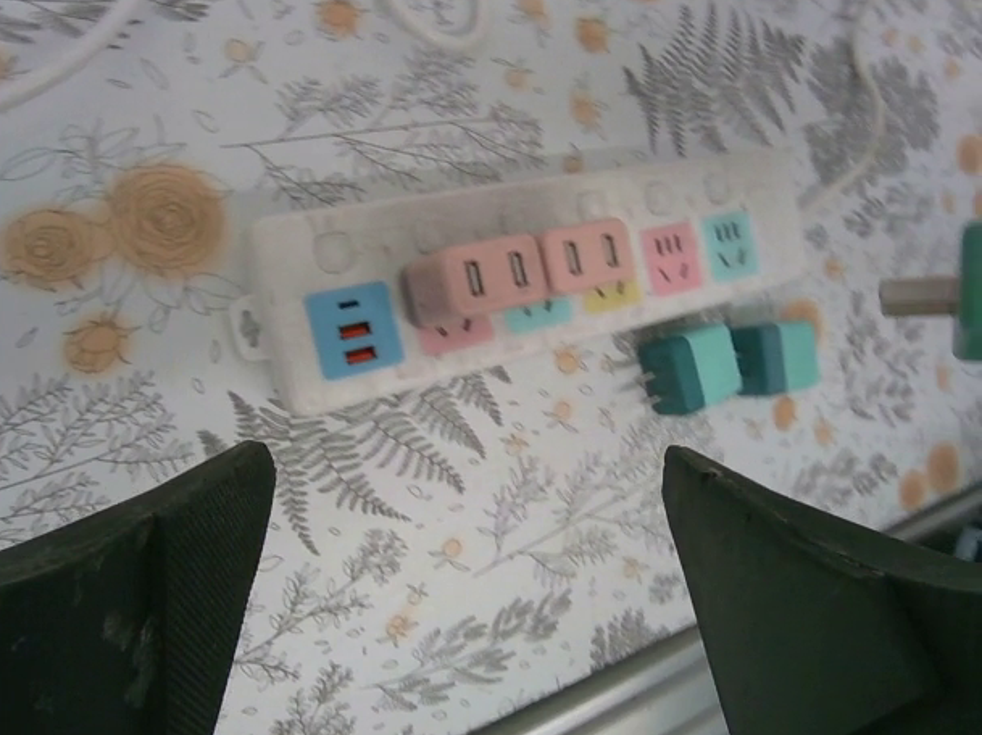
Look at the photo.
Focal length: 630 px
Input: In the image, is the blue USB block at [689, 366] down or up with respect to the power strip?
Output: Down
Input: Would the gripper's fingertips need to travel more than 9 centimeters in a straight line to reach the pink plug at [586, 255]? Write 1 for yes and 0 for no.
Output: 1
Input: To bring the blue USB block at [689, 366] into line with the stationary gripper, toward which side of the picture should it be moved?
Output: Left
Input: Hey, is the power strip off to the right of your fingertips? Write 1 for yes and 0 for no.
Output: 1
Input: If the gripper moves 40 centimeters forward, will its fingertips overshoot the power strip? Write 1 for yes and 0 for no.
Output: 1
